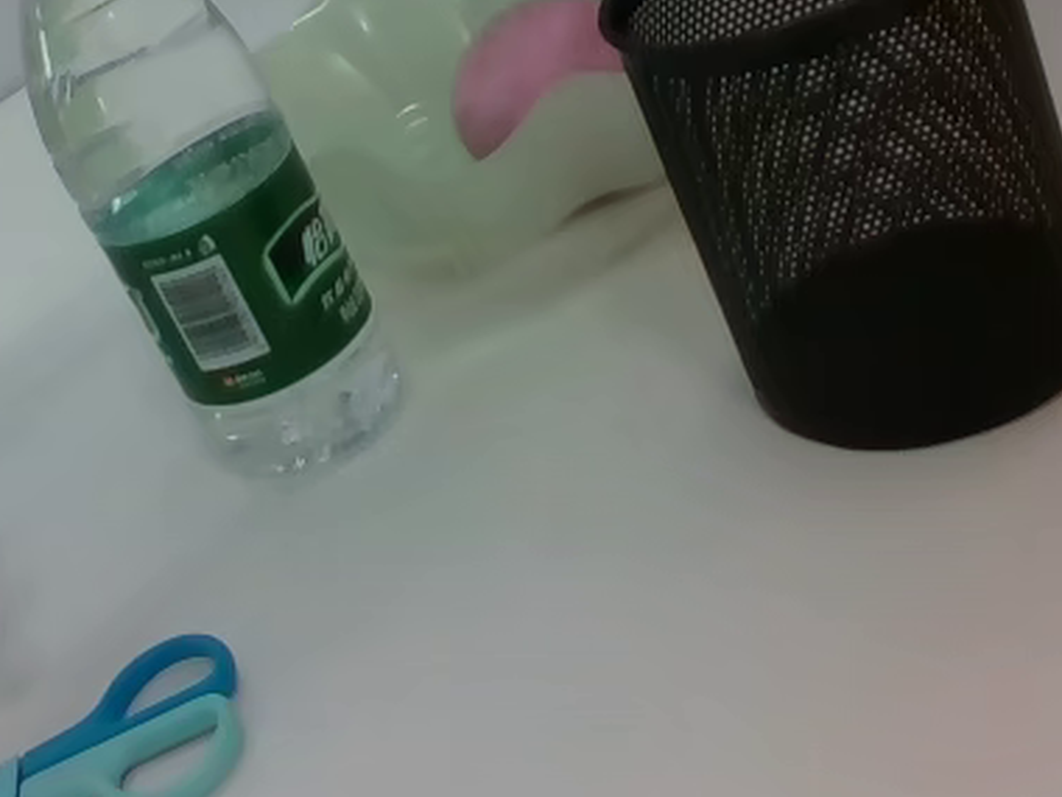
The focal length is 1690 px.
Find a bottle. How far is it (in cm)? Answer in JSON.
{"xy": [180, 169], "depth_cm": 42.6}
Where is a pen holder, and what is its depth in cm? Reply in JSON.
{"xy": [825, 43], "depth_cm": 32.5}
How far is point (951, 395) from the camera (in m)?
0.358
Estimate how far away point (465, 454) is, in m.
0.441
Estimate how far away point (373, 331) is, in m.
0.468
